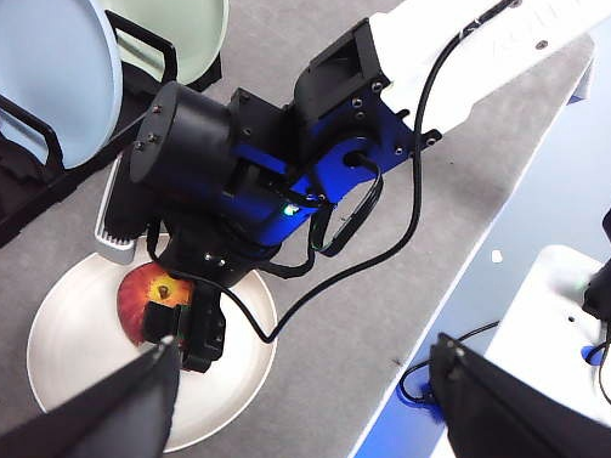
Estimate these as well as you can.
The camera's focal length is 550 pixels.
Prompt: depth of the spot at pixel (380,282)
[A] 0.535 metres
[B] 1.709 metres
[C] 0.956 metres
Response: [A] 0.535 metres

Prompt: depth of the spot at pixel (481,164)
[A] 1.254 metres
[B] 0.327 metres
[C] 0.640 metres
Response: [C] 0.640 metres

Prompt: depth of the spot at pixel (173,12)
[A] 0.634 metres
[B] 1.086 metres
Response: [A] 0.634 metres

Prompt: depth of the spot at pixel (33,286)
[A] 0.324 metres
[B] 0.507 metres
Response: [B] 0.507 metres

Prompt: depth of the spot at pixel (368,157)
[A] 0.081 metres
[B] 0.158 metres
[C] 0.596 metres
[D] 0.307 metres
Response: [D] 0.307 metres

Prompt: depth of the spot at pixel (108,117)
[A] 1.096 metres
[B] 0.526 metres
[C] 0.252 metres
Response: [B] 0.526 metres

